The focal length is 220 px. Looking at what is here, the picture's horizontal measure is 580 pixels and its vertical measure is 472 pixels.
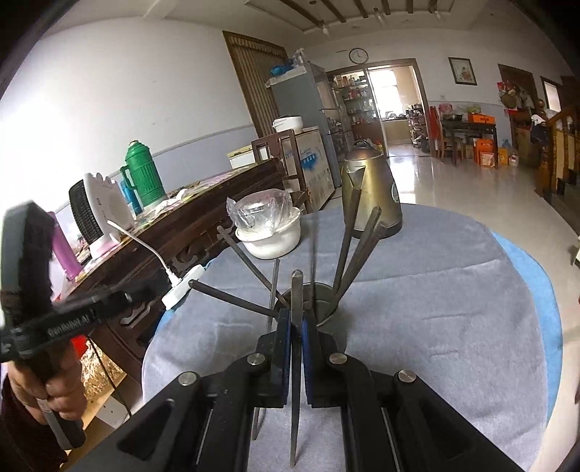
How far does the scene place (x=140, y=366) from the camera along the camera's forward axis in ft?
1.52

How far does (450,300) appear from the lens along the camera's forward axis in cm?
29.9

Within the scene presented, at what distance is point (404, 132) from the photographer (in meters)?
3.74

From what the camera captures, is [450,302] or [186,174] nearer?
[450,302]

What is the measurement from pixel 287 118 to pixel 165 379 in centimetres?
238.7

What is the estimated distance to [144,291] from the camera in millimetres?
156

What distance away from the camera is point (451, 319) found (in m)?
0.27

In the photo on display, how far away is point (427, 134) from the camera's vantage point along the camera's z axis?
11.143 feet

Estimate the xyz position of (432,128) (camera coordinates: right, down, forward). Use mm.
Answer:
(2545, -2345, 3004)

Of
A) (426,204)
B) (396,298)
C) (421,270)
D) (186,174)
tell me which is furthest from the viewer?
(426,204)

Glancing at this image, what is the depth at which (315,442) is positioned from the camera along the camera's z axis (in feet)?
0.63

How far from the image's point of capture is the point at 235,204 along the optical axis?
22.28 inches

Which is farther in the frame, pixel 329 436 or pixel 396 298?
pixel 396 298

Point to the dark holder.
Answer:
(323, 301)

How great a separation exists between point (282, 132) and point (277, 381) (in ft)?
5.64

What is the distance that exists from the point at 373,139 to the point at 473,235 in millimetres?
4226

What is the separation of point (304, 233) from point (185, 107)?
70.01 inches

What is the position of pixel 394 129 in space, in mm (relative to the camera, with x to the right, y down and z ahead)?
(2133, -2664, 3788)
